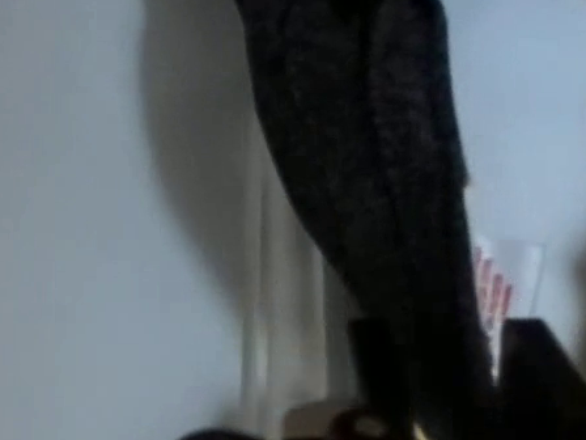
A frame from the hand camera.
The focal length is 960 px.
How far does point [174, 139] lie from the point of view of this shot?
Relative to the camera, point [174, 139] sits at a depth of 8.9 inches.
What's the distance from my viewpoint to point [237, 410]?
The estimated depth of point [237, 410] from the camera is 7.9 inches.
What's the distance to point [203, 258] from the camera position?
From the viewpoint of this photo, point [203, 258] is 8.4 inches away.
Which is nearest the camera out of point [18, 428] and point [577, 164]?
When point [18, 428] and point [577, 164] are compared by distance to the camera, the closer is point [18, 428].
Would point [41, 115] be more than 4 inches from the camera in this shot?
yes
Tell me the distance between the camera and point [77, 89].
The distance from the camera to point [77, 89] is 8.8 inches.
I'm wondering how far point [77, 89] is from point [203, 258].
The direct distance between point [203, 258] and point [77, 89] works out to 2.0 inches.
how far away is point [174, 139] from point [41, 115]
The actual distance between point [41, 115] and point [174, 139] is close to 1.2 inches.
